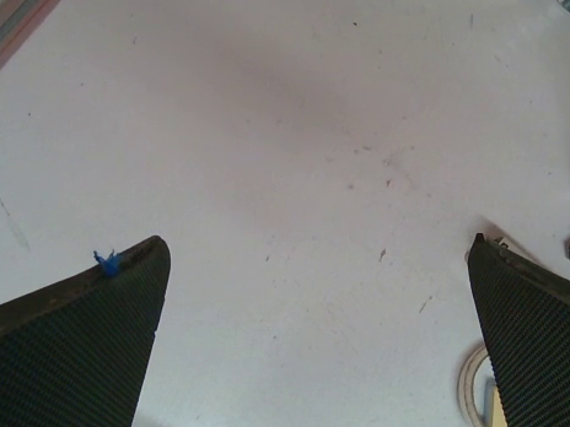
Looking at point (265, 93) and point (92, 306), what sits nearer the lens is point (92, 306).
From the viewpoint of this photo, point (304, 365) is 377 mm away.
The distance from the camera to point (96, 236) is 362 mm.
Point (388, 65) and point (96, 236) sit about 287 mm from each other.
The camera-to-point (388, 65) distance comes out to 433 mm.
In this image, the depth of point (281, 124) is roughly 403 mm.
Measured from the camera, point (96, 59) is 381 mm away.
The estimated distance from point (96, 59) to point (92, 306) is 327 mm.
